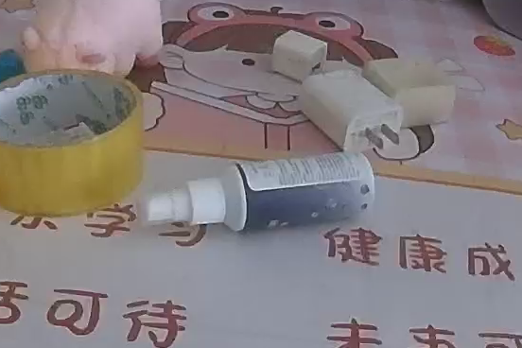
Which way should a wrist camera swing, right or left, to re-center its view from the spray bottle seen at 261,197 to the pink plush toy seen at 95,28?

Left

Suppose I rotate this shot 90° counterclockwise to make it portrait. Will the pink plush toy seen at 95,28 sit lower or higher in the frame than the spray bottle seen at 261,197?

Lower

